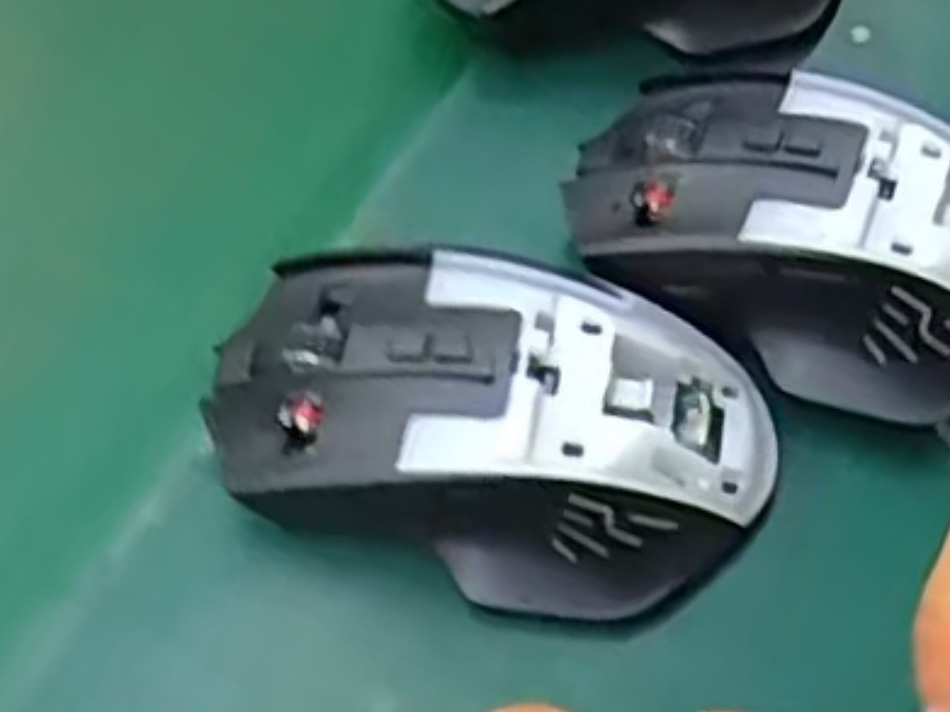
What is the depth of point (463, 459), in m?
0.272
